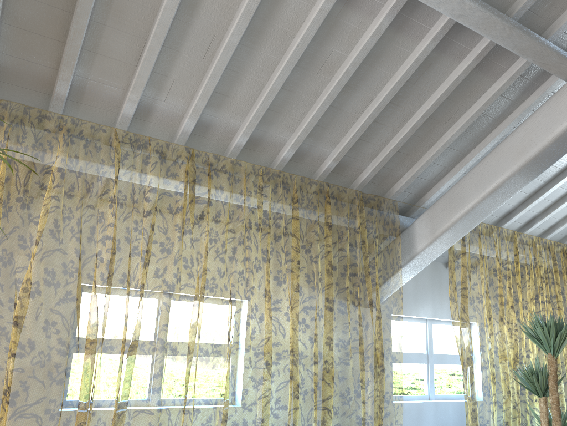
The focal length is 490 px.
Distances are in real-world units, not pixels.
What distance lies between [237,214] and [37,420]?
185 inches

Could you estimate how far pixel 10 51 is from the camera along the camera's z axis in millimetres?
2908

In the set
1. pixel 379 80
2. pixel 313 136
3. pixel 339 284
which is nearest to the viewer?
pixel 379 80

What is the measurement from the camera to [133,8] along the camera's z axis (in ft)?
9.35

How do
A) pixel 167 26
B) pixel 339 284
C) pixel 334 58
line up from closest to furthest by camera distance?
pixel 167 26 → pixel 334 58 → pixel 339 284

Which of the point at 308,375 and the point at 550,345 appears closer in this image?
the point at 550,345

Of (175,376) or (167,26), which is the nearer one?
(167,26)

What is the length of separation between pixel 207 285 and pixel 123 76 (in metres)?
6.20

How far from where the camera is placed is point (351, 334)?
932cm

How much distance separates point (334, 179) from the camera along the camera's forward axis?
4424 millimetres

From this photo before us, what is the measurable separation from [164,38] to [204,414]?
22.1 ft

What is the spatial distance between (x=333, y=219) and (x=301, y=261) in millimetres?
1039

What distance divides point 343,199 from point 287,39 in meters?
6.71

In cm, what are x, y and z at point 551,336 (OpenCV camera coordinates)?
(199, 92, 364)

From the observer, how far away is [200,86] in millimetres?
3334

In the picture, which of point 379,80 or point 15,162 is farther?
point 15,162

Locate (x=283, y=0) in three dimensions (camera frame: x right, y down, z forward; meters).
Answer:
(0.00, -1.30, 3.00)

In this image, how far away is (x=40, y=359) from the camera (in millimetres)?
7902

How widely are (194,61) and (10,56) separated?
108cm

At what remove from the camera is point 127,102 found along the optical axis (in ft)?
10.7

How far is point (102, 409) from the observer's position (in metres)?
7.95

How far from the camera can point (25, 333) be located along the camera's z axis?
804 cm

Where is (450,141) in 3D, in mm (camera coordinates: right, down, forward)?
(1444, -614, 4235)
